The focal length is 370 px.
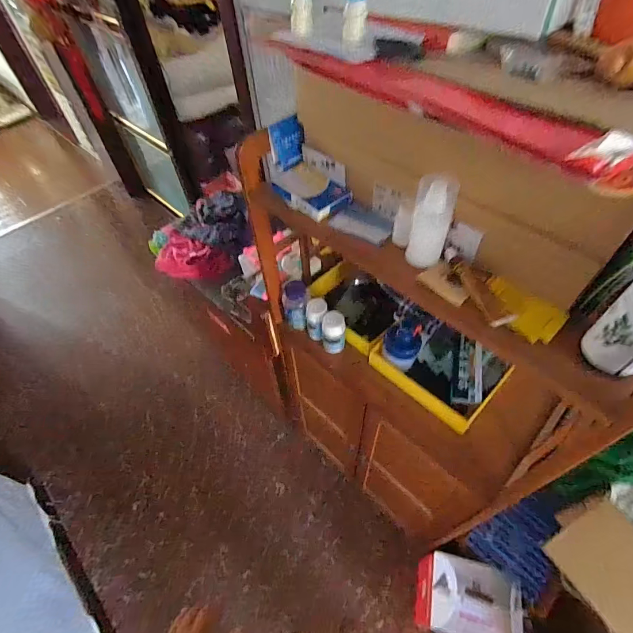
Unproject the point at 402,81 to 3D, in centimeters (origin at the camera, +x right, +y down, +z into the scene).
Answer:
(8.5, -23.3, 36.6)

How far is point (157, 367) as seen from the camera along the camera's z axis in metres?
1.837

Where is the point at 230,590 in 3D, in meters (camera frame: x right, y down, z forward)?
(-0.289, 0.921, 1.242)

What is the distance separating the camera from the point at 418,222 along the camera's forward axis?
1.475 feet

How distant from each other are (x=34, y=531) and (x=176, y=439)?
54.6 centimetres

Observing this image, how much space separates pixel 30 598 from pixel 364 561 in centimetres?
99.7

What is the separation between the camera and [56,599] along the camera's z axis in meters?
1.107

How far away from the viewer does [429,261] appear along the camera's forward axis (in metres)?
0.481

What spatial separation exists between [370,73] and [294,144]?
0.820ft

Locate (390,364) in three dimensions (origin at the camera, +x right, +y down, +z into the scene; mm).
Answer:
(159, 103, 794)

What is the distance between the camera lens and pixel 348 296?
93.4 centimetres

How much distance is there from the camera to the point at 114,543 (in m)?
1.351

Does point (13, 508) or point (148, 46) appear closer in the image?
point (13, 508)

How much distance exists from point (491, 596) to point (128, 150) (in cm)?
285.8

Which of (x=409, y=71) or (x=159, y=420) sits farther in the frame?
(x=159, y=420)

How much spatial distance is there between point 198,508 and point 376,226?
135.3 cm

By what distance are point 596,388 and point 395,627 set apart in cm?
117.9

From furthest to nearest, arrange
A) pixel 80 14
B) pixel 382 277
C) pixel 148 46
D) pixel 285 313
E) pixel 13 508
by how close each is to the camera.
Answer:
1. pixel 80 14
2. pixel 148 46
3. pixel 13 508
4. pixel 285 313
5. pixel 382 277

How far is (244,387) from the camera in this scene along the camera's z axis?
1.675m

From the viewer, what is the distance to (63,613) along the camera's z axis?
1.078 m

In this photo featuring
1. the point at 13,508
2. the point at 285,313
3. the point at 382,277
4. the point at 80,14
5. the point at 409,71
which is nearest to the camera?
the point at 409,71

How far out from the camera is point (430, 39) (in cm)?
40.8

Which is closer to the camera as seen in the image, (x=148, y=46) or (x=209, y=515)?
(x=209, y=515)
